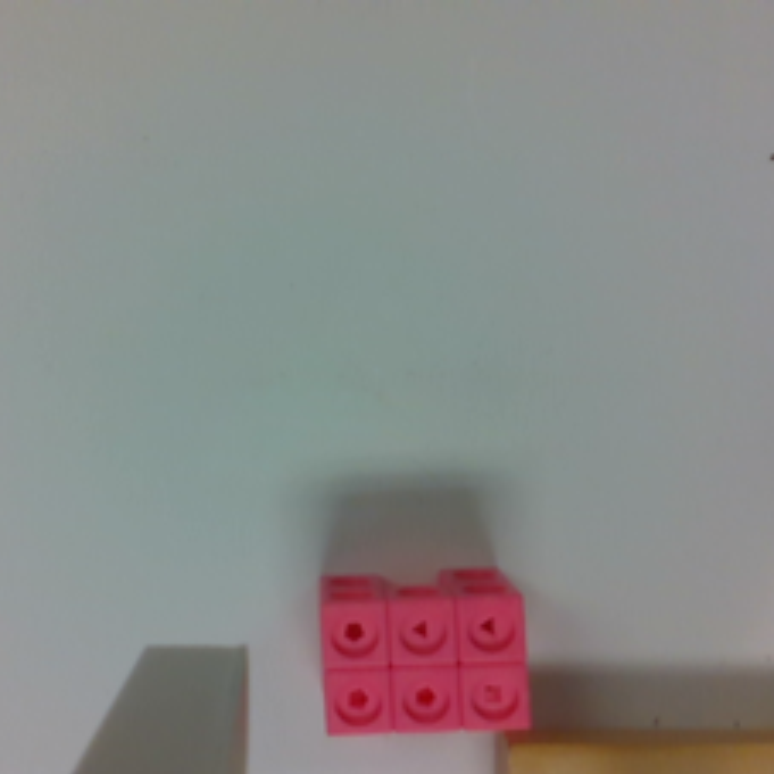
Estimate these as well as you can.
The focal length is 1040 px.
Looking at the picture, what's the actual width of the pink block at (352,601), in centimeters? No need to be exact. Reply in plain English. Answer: The real-world width of the pink block at (352,601) is close to 2 cm.
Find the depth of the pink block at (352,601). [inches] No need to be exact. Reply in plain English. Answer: The z-distance from the camera to the pink block at (352,601) is 12 in.
